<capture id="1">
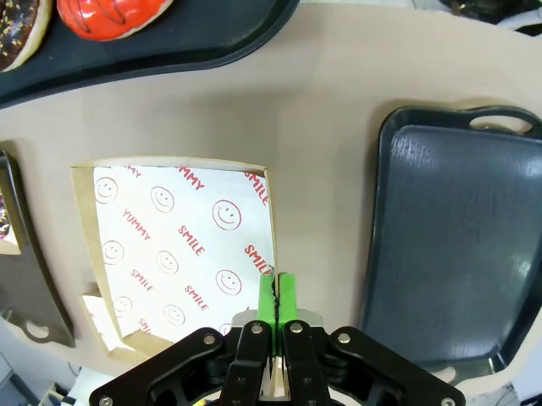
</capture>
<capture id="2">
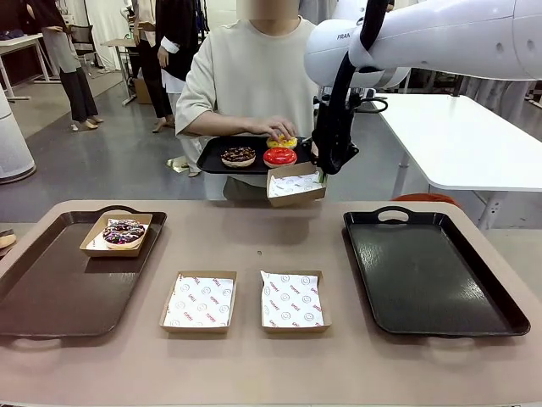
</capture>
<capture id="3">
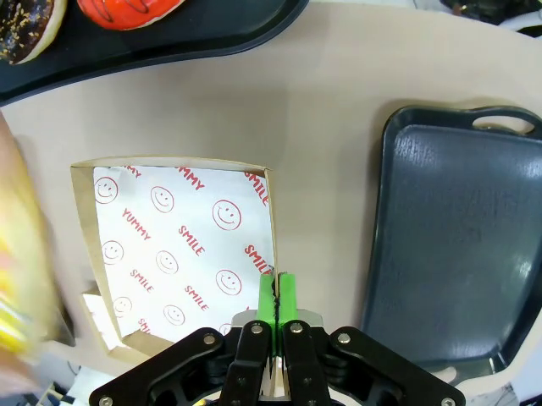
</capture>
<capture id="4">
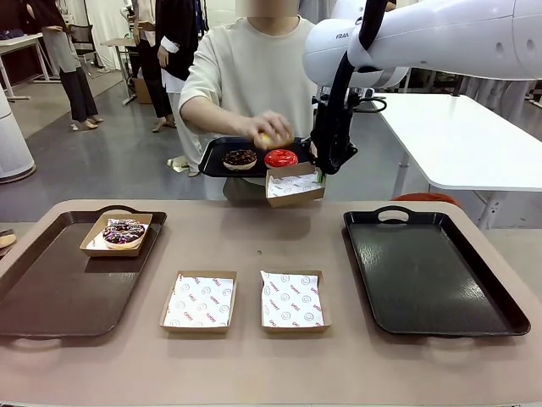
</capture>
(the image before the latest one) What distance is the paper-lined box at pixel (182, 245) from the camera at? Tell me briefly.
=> Around 0.160 m.
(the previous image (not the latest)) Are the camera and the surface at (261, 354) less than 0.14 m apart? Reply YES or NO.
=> YES
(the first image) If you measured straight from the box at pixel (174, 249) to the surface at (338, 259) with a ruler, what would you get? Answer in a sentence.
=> That's roughly 0.210 m.
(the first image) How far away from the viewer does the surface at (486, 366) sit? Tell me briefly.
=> Around 0.373 m.
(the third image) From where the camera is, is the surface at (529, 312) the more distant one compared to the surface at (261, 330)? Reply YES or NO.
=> YES
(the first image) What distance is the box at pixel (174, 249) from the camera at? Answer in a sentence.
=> It's about 0.163 m away.
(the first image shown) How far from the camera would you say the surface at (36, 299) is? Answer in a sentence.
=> The camera is 0.449 m from the surface at (36, 299).
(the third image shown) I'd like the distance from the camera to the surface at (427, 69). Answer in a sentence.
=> I'd estimate 0.240 m.
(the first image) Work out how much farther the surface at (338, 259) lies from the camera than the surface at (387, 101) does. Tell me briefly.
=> Close to 0.071 m.
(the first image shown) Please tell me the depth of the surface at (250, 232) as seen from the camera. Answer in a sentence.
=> It's roughly 0.150 m from the lens.
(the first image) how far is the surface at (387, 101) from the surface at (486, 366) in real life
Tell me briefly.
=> Around 0.447 m, point to point.
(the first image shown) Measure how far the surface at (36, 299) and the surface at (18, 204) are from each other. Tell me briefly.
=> About 0.217 m apart.
